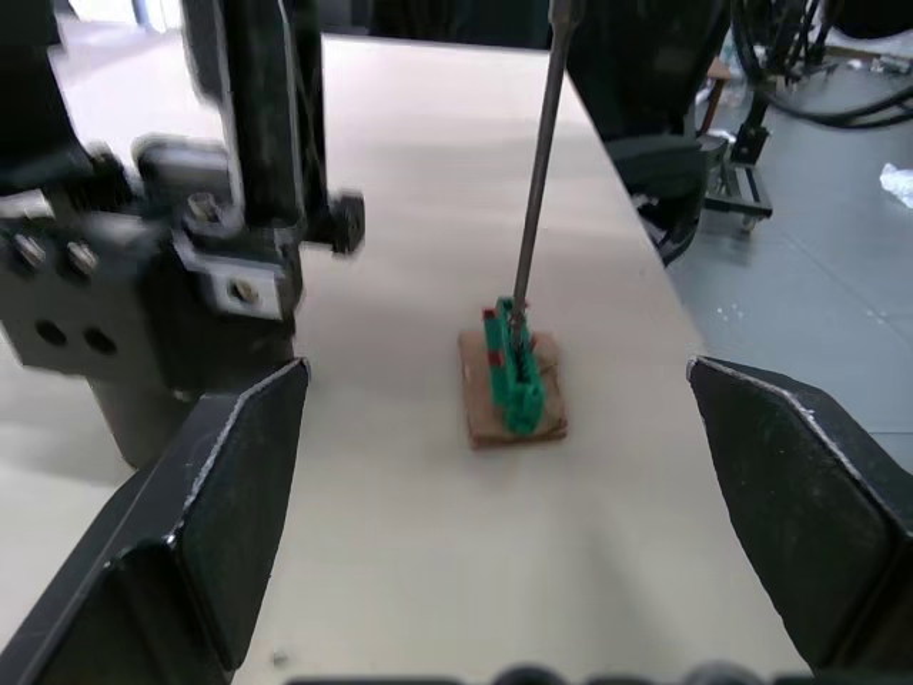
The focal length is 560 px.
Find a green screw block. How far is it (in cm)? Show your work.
Position in the image: (518, 391)
Edge pixels: (489, 371), (535, 361)
Size in pixels = sqrt((535 - 489)^2 + (371 - 361)^2) = 47 px
Actual size: about 1.3 cm
Distance from the camera = focal length * actual size / size in pixels = 560 * 1.3 / 47 = 15.5 cm
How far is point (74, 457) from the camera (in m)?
0.138
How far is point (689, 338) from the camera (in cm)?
18.9
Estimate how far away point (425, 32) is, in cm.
88.5
